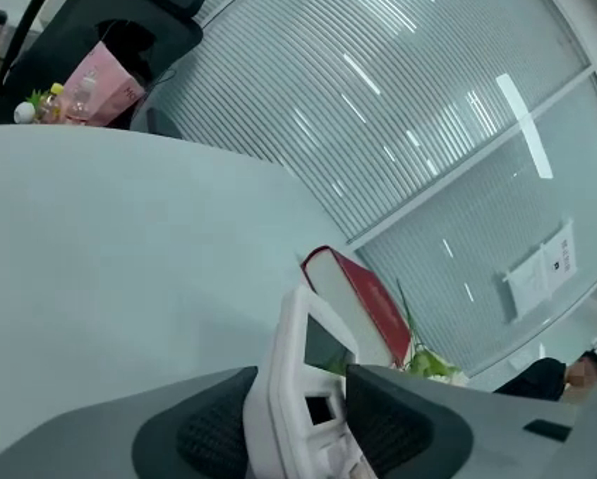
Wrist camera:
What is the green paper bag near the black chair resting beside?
The bag is pink, not green; it's beside some bottles.
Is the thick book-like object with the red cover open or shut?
It's shut.
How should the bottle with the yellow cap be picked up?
Grip it gently around its body and keep it upright.
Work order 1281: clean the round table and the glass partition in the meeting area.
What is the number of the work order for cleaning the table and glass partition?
1281
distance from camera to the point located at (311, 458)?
~2.1 inches
